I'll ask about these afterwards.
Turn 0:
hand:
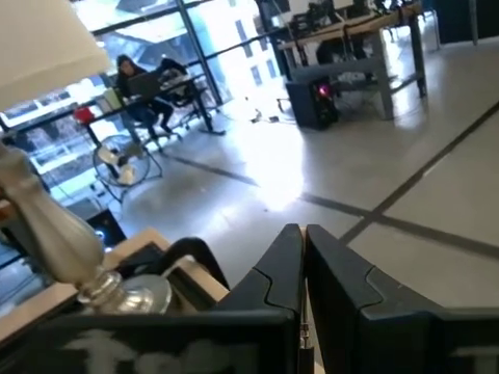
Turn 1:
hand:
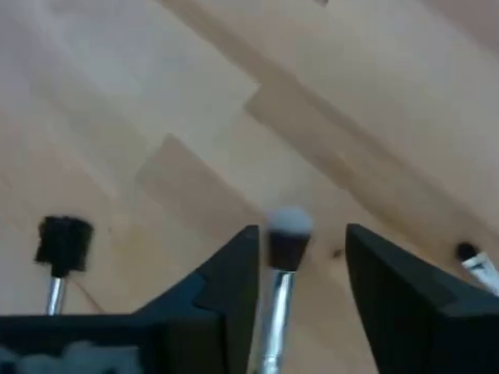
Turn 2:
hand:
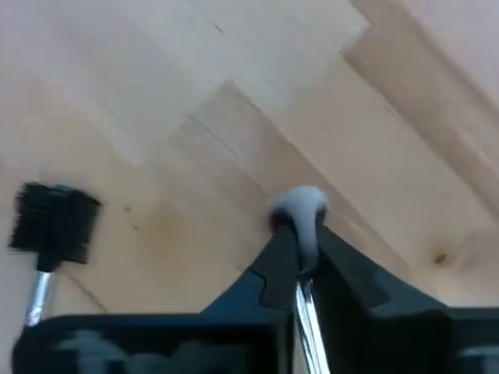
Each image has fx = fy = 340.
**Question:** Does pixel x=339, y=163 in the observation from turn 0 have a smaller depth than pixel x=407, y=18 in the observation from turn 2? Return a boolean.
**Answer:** false

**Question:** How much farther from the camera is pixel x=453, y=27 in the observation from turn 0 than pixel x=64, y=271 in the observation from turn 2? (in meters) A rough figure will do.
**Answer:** 3.9 m

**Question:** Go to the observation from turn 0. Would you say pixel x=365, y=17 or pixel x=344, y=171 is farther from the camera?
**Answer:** pixel x=365, y=17

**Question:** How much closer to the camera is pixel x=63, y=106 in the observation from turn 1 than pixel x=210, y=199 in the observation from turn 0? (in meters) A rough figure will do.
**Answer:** 2.6 m

